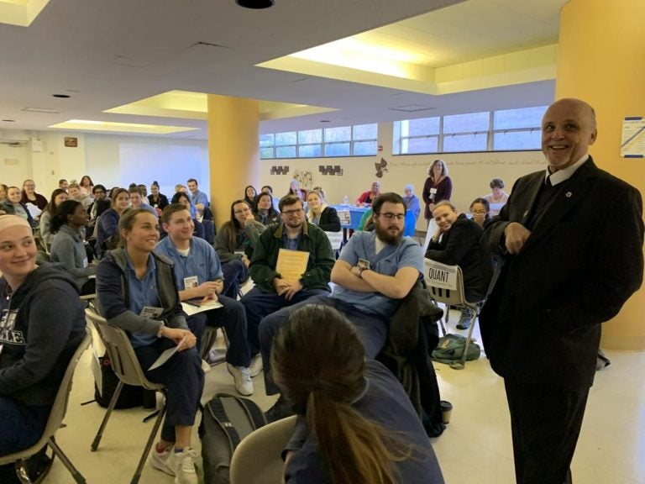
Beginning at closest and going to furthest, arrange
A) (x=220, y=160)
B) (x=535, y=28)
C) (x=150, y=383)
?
(x=150, y=383), (x=535, y=28), (x=220, y=160)

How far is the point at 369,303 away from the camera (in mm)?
2547

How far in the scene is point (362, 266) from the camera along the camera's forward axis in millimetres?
2615

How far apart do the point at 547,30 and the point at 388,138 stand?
6135mm

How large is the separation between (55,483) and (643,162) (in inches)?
168

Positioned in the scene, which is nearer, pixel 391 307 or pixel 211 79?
pixel 391 307

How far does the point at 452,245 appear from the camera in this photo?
3.54m

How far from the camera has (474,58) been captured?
20.0 feet

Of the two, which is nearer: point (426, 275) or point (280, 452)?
point (280, 452)

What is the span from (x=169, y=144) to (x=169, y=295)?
13.6 meters

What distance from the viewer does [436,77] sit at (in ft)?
21.6

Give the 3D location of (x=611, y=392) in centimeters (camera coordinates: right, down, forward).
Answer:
(192, 100, 296)

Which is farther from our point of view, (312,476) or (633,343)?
(633,343)

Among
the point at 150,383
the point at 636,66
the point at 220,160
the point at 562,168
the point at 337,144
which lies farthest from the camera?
the point at 337,144

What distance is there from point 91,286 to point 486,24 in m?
4.66

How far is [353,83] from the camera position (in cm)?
566

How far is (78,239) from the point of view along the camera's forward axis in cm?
374

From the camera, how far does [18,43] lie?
3920mm

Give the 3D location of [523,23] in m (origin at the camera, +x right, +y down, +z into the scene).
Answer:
(2.13, -2.32, 4.73)

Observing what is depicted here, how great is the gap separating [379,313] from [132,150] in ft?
44.6

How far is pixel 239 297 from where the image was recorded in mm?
4590

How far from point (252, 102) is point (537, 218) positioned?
22.4 feet

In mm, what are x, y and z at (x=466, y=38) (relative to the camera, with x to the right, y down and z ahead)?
(1697, -2400, 5266)
